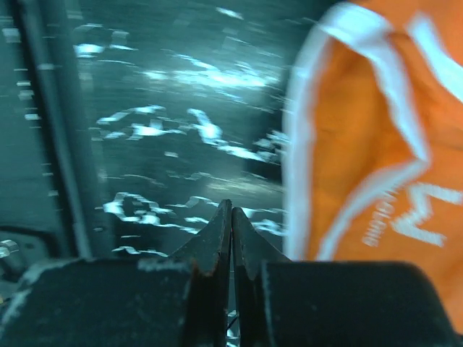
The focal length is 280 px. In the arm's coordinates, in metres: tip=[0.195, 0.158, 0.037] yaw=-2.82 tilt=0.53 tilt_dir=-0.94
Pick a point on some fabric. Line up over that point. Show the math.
Fabric: at (373, 119)
Where the gripper would land: (240, 189)
Offset right in the image: about 0.069 m
Offset up in the image: about 0.046 m
Image right, in the arm's axes = (cos(yaw), sin(yaw)) = (cos(-2.82), sin(-2.82)) = (-0.949, -0.316)
Image up, in the arm's axes = (-sin(yaw), cos(yaw)) = (0.316, -0.949)
Move = offset right * image right + offset up * image up = 0.069 * (-0.949, -0.316) + 0.046 * (0.316, -0.949) = (-0.051, -0.065) m
Target = tip + move = (0.195, 0.158) + (-0.051, -0.065) = (0.144, 0.093) m
Distance to move = sqrt((-0.051)^2 + (-0.065)^2) = 0.083 m
Already lined up (within 0.02 m)? 0.083 >= 0.02, so no
